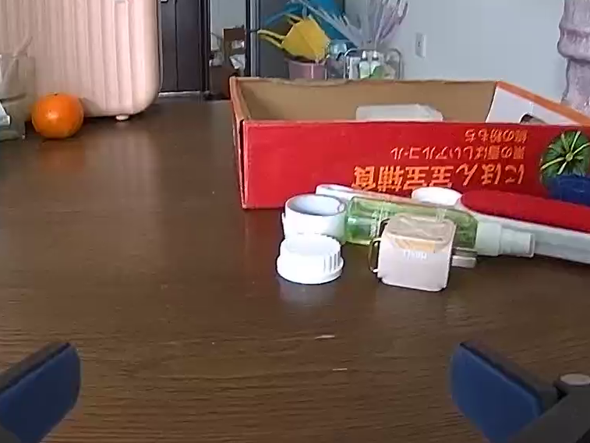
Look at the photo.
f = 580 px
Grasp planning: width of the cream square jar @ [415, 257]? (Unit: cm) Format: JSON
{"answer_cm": 4.3}
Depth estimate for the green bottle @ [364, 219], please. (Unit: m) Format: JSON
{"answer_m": 0.377}
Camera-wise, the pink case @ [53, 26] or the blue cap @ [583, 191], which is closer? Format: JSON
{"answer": "blue cap"}
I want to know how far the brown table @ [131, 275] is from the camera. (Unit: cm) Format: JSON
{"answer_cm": 34.8}
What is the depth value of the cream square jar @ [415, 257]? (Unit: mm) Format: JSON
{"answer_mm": 324}
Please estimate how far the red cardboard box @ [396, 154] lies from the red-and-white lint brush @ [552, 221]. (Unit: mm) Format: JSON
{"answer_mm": 133}
